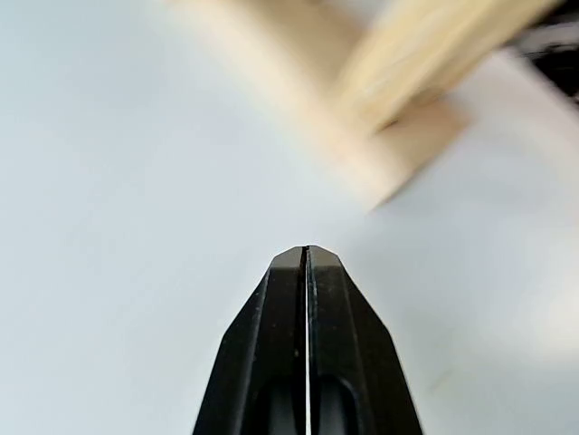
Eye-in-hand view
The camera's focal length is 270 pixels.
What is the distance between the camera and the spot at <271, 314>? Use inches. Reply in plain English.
Relative to the camera, the spot at <271, 314> sits at a depth of 2.5 inches.
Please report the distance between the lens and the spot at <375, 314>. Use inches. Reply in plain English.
Relative to the camera, the spot at <375, 314> sits at a depth of 2.5 inches.
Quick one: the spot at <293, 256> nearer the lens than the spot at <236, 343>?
No.
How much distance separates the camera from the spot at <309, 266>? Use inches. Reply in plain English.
From where the picture was taken, the spot at <309, 266> is about 3.0 inches away.
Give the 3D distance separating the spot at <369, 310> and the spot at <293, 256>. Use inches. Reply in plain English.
Taking depth into account, the spot at <369, 310> and the spot at <293, 256> are 1.1 inches apart.
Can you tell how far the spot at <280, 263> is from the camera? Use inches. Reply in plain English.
Seen from the camera, the spot at <280, 263> lies at a depth of 3.1 inches.
